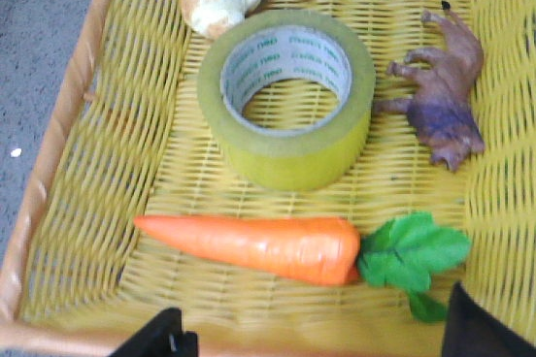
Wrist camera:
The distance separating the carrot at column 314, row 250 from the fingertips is 6 inches.
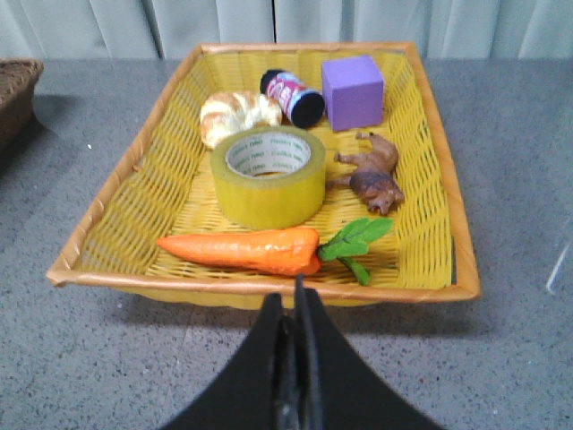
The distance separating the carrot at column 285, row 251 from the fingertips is 9 inches.
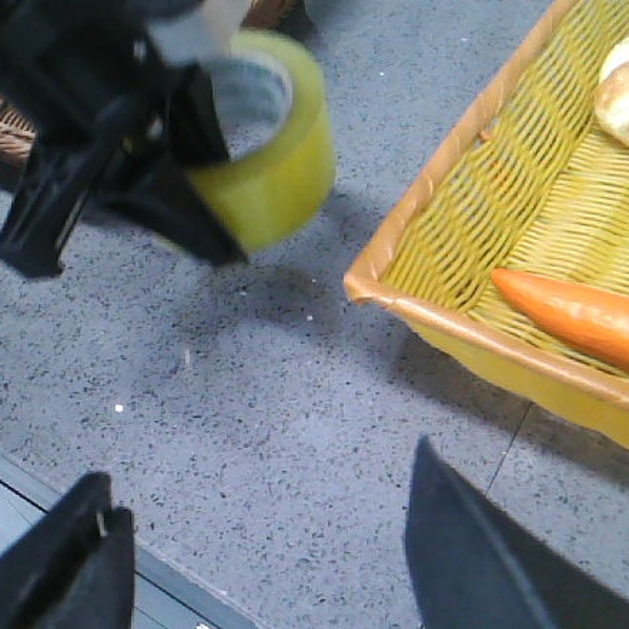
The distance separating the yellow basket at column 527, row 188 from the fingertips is 13 inches.
